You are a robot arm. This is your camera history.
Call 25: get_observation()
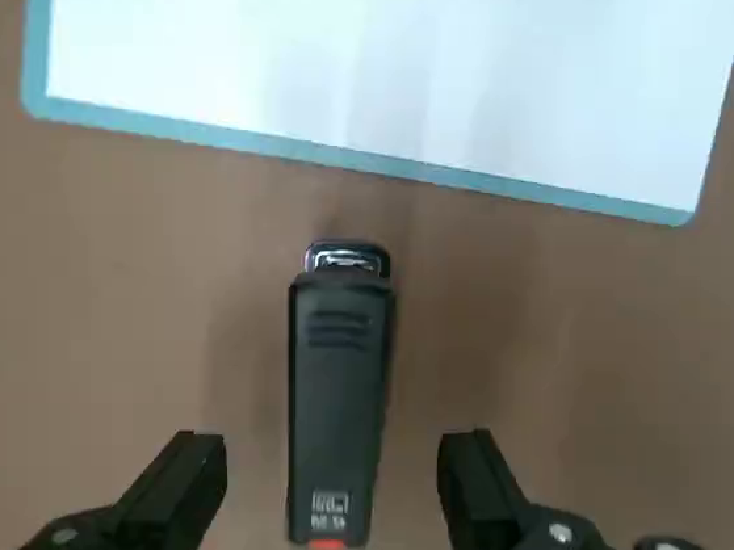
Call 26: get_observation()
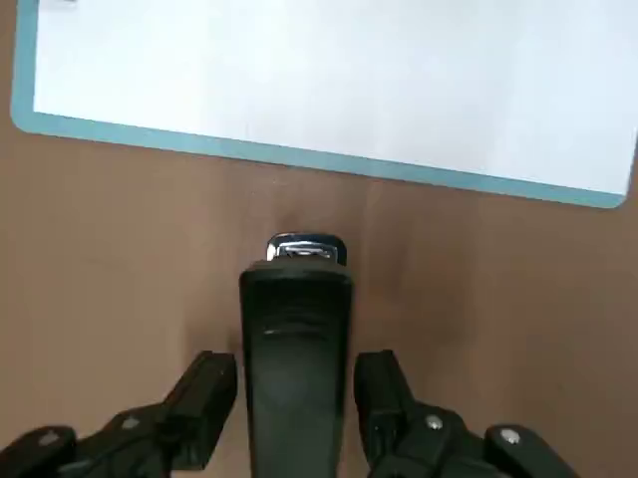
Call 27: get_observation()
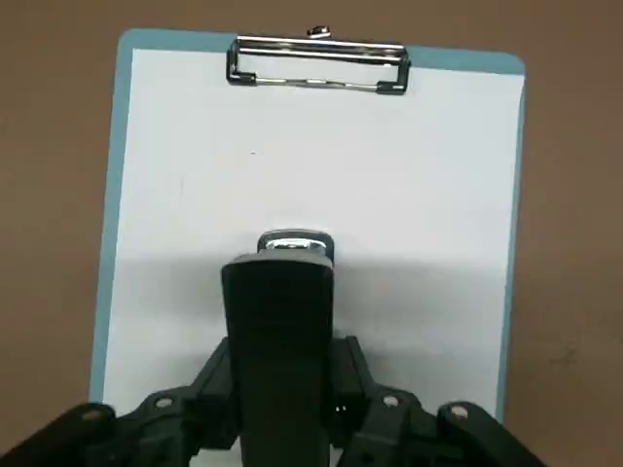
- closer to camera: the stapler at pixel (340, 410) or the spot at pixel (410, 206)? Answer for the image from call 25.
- the stapler at pixel (340, 410)
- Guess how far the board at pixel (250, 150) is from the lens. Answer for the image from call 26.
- 18.9 cm
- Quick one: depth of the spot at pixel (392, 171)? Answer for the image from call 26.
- 19.1 cm
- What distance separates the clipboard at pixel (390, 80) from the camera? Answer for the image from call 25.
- 22.4 cm
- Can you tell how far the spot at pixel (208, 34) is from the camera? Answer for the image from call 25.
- 21.9 cm
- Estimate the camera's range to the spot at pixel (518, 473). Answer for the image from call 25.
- 25.2 cm
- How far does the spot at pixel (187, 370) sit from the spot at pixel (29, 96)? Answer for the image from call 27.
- 17.3 cm
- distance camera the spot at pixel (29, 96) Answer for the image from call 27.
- 20.6 cm
